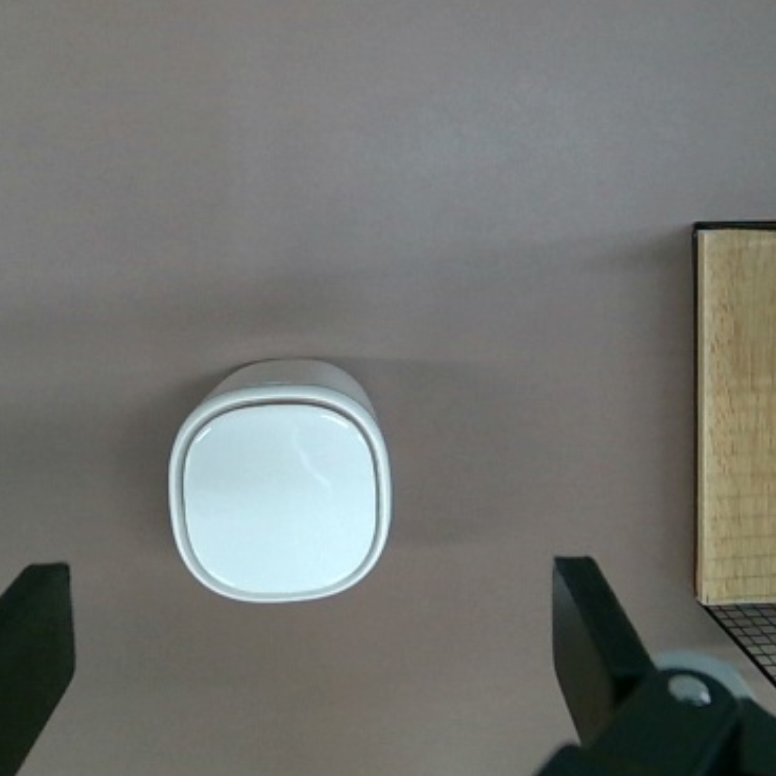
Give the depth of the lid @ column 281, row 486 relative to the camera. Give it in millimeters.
487
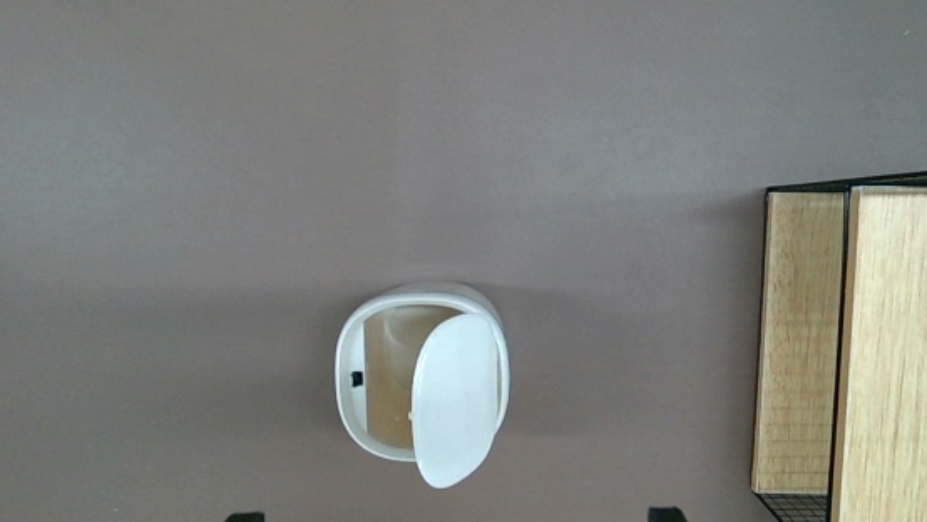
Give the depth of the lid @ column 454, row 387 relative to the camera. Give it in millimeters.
491
